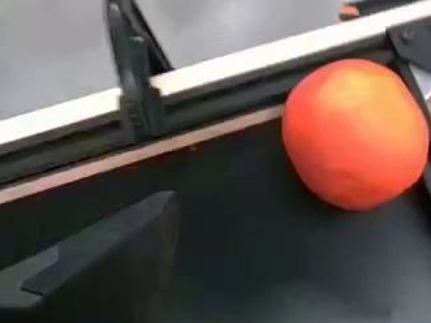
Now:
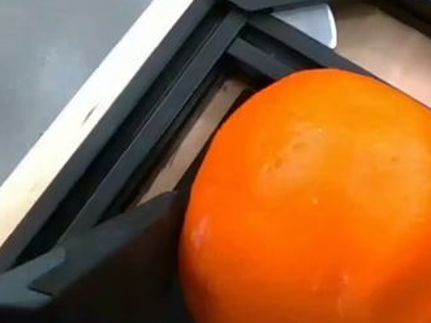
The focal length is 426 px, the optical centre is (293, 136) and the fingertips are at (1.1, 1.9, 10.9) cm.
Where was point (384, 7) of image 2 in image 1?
out of view
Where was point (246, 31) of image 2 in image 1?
[390, 64]
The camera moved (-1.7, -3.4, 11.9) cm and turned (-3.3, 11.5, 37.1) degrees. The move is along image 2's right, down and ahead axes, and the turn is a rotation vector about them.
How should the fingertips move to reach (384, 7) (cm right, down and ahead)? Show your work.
Match in image 1: out of view, so can't triangulate
Estimated depth: about 16.9 cm
Right of the camera = (x - centre x) * depth / focal length = (384 - 293) * 16.9 / 426 = 3.6 cm
Down from the camera = (y - centre y) * depth / focal length = (7 - 136) * 16.9 / 426 = -5.1 cm
From the fingertips = (right, down, depth) - fingertips = (3.6, -5.1, 16.9) - (1.1, 1.9, 10.9) = (2.5, -7.0, 6.0) cm
Is that point where the fingertips would close? no
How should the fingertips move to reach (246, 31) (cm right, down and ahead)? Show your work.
Match in image 1: (390, 64)
Lens distortion: small
With the camera's turn undone = (390, 64) rotated by (3.3, -11.5, -37.1) degrees = (239, 24)
Parallax in x = 239 - 246 = -7 px, too small to triangulate
Estimated depth: about 15.5 cm
Right of the camera = (x - centre x) * depth / focal length = (246 - 293) * 15.5 / 426 = -1.7 cm
Down from the camera = (y - centre y) * depth / focal length = (31 - 136) * 15.5 / 426 = -3.8 cm
From the fingertips = (right, down, depth) - fingertips = (-1.7, -3.8, 15.5) - (1.1, 1.9, 10.9) = (-2.8, -5.7, 4.6) cm
Is that point where the fingertips would close? no
